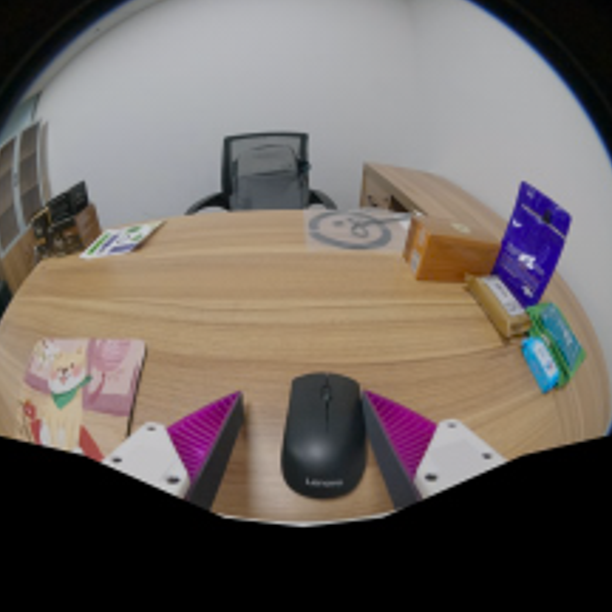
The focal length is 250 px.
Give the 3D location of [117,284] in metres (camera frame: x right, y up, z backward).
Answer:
(-0.300, 0.033, -0.308)

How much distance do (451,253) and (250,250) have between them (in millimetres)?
305

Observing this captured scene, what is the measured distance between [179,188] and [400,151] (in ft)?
4.972

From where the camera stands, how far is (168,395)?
0.632ft

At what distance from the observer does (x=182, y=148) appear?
1228 mm

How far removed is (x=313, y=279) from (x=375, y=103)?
1490mm

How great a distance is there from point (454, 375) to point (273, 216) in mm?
428

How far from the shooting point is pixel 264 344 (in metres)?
0.245

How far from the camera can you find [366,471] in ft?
0.507

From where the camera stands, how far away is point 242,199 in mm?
956

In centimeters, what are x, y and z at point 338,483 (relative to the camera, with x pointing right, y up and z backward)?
(2.1, -11.1, -12.5)

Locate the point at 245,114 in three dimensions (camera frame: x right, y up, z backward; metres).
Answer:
(-0.368, 1.160, -1.132)

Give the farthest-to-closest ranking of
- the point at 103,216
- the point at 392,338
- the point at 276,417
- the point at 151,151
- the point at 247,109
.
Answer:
the point at 103,216, the point at 151,151, the point at 247,109, the point at 392,338, the point at 276,417

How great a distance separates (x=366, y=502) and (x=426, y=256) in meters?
0.302

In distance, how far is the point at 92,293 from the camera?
0.955ft

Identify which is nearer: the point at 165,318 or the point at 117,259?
the point at 165,318

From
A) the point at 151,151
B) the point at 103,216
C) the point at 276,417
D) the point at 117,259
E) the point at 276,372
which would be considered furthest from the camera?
the point at 103,216

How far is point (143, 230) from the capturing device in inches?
17.75

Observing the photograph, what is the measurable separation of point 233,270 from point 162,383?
0.617ft

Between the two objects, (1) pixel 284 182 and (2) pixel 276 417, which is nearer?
(2) pixel 276 417

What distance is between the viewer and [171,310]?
274 millimetres

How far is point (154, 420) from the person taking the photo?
0.172 m

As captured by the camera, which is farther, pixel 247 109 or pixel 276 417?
pixel 247 109
